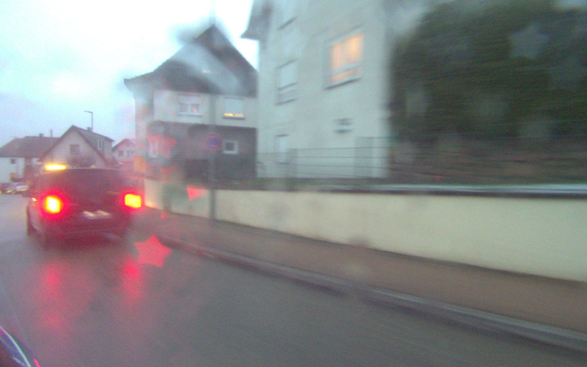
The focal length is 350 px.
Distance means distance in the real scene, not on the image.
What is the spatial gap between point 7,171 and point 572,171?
7632 centimetres

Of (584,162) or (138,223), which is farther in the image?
(138,223)

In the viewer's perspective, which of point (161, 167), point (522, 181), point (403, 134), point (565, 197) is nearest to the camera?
point (565, 197)

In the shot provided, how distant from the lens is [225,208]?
1168cm

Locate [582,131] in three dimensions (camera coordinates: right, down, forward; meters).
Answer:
(5.03, -0.87, 6.01)

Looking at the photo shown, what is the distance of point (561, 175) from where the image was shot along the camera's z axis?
629 centimetres

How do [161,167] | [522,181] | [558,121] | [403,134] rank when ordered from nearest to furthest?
[558,121] < [522,181] < [403,134] < [161,167]

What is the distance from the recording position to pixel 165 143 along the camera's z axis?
16353mm

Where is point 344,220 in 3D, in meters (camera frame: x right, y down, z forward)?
(1.07, 0.76, 7.45)

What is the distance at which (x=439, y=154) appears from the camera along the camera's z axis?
8044 mm

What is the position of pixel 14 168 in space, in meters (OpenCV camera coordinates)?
(-47.84, -2.45, 60.93)

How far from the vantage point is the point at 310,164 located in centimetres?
1233

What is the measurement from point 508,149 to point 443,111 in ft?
4.94

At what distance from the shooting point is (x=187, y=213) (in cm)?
1401

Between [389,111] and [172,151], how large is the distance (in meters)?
11.1

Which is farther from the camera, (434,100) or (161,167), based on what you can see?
(161,167)

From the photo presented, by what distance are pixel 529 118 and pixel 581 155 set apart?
41.1 inches

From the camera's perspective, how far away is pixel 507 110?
6.67m

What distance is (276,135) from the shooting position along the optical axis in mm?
14827

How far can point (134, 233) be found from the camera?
7946 mm

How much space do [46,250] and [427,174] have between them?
28.5 ft

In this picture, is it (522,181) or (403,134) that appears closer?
(522,181)

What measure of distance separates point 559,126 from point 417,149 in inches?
116
